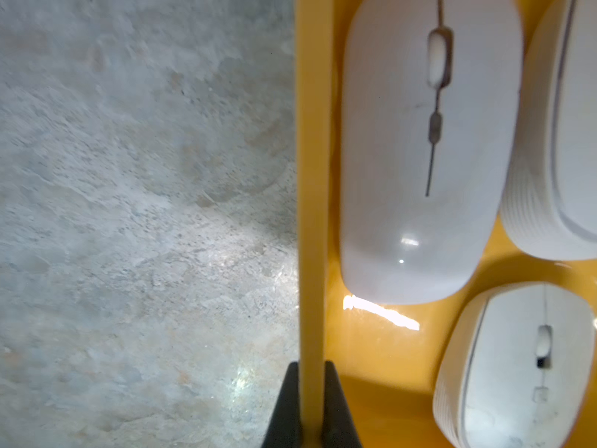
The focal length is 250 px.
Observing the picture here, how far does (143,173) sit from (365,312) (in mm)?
130

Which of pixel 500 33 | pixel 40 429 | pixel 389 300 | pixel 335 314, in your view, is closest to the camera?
pixel 500 33

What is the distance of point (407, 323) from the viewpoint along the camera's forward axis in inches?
5.25

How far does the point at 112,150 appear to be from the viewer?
12.4cm

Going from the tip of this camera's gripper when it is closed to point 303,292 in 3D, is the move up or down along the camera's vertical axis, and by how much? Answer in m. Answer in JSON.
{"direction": "up", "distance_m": 0.036}

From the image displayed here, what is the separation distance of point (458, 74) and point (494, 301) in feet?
0.31

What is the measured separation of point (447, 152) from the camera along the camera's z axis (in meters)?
0.09

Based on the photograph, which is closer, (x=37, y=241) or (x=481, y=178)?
(x=481, y=178)

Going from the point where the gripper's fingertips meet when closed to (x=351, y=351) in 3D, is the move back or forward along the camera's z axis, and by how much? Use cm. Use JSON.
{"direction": "forward", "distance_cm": 4.6}

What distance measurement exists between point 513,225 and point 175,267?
16.2 cm

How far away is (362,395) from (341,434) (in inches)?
4.06

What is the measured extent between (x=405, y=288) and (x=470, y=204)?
0.04 metres

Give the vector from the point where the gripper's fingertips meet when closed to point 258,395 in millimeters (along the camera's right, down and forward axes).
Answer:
(-30, 52, 67)

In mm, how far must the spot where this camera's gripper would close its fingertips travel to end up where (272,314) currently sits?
52

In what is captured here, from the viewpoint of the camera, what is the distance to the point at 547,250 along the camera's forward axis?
96 millimetres

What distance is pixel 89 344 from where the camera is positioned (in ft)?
0.53

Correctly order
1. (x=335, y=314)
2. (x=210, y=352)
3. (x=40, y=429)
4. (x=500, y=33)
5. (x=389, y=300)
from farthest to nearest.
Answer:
(x=40, y=429) → (x=210, y=352) → (x=335, y=314) → (x=389, y=300) → (x=500, y=33)

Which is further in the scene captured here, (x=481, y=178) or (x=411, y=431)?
(x=411, y=431)

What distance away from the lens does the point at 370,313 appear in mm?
133

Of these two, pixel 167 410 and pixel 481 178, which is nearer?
pixel 481 178

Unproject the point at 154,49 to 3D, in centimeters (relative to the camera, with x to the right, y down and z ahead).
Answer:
(-6.0, -6.8, 10.9)

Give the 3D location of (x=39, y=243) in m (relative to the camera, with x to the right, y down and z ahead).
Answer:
(-0.141, 0.010, 0.144)

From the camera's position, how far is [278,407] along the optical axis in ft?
0.23

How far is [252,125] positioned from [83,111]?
77 mm

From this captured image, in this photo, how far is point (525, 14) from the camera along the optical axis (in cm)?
8.8

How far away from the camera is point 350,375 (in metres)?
0.14

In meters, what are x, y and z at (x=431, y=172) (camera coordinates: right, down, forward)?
(0.048, -0.017, 0.088)
